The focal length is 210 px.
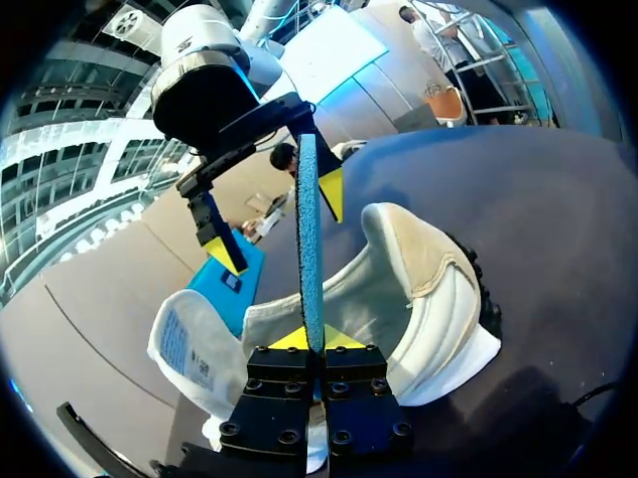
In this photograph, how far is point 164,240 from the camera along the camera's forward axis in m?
2.027

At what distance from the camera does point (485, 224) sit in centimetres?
17.1

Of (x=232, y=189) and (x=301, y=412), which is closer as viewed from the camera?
(x=301, y=412)

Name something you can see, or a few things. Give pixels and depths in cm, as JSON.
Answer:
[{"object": "shoe", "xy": [425, 301], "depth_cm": 8.5}]

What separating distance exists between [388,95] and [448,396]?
7.056 feet

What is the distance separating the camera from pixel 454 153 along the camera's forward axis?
306 mm

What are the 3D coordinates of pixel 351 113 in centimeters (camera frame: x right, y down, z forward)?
(31.6, -123.6, 181.5)

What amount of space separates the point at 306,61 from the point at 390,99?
2.750ft

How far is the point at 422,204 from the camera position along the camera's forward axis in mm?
282

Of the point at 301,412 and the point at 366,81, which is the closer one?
the point at 301,412

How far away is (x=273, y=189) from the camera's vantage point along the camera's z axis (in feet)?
7.593

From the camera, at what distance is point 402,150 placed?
1.670 feet

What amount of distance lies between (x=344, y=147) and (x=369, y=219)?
157.1 cm

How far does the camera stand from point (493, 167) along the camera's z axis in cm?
20.7

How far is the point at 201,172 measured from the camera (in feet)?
0.525

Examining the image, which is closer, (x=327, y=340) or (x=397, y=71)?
(x=327, y=340)

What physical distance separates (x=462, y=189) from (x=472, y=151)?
0.359 ft

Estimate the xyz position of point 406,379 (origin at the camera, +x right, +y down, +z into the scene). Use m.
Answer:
(0.043, 0.069, 0.081)
